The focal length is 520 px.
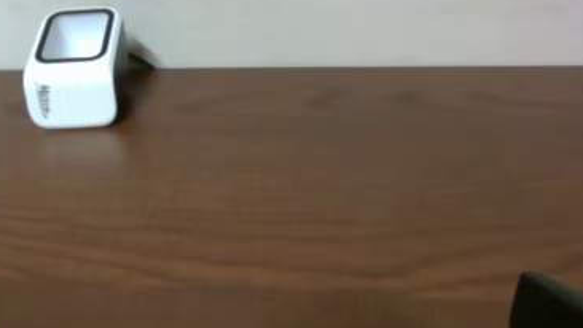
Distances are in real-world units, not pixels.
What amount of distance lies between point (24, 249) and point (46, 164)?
110 millimetres

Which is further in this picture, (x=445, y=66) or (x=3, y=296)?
(x=445, y=66)

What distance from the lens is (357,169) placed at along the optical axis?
427 mm

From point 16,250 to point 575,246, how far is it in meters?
0.37

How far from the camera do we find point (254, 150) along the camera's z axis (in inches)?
17.85

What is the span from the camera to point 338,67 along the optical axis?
59.6 cm

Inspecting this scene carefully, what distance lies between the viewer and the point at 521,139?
0.46 meters

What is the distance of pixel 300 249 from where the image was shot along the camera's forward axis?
0.35 meters

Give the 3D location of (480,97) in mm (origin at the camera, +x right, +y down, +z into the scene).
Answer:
(184, -66, 532)

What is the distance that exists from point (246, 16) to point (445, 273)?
356 millimetres

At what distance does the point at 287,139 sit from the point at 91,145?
0.18 m

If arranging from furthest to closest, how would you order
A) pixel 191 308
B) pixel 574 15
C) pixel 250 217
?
pixel 574 15, pixel 250 217, pixel 191 308

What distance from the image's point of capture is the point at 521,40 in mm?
571

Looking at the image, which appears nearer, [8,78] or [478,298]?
[478,298]

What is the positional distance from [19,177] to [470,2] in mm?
469

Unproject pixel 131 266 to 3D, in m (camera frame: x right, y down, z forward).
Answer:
(-0.107, 0.068, 0.335)

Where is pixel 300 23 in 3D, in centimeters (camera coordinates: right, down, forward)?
(0.8, -15.4, 56.5)

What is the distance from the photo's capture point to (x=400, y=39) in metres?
0.57

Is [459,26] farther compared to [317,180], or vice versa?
[459,26]

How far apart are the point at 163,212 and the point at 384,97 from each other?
0.865ft

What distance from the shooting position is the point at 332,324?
0.30m

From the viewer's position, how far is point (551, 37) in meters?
0.57

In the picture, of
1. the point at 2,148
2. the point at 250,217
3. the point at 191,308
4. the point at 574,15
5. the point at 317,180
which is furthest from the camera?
the point at 574,15
